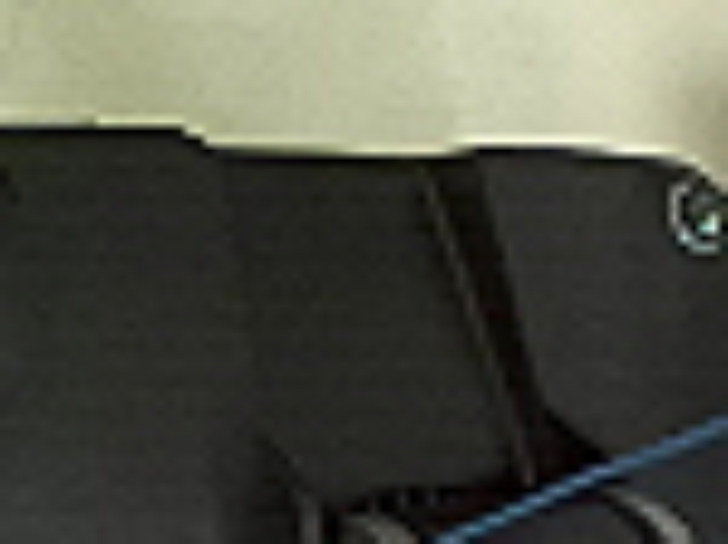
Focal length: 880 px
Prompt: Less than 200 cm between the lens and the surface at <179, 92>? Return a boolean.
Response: true

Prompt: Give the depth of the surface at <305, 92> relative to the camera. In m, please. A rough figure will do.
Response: about 0.93 m

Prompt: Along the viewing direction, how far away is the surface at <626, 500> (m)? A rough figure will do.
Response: about 0.50 m

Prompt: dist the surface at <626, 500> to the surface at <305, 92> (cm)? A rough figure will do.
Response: about 57 cm

